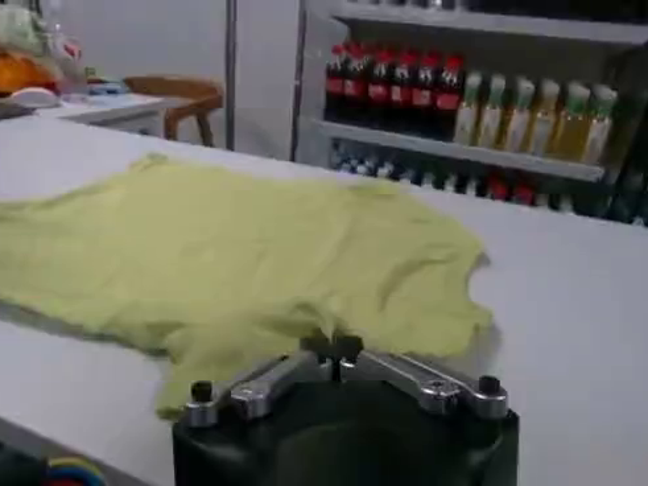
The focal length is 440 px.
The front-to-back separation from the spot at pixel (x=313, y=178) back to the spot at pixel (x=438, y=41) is 88 centimeters.
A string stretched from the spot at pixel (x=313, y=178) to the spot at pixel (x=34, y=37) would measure 93 centimeters.
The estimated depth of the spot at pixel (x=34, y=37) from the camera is 111 centimeters.
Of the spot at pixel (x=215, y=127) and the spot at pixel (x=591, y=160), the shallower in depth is the spot at pixel (x=591, y=160).
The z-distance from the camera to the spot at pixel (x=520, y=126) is 129 centimeters.
